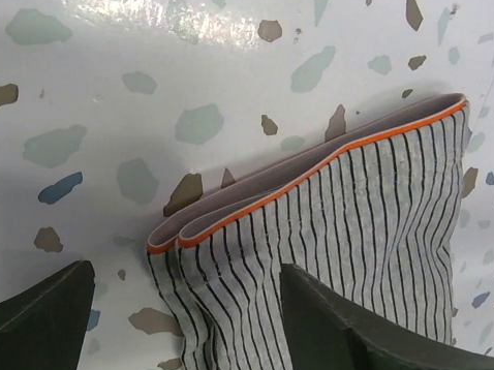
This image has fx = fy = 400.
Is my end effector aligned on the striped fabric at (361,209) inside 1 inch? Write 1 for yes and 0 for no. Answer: 0
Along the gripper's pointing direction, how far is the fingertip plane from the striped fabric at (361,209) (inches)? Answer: 1.5 inches.
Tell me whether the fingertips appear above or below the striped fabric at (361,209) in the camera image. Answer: Below.
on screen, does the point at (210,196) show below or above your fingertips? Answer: Above.
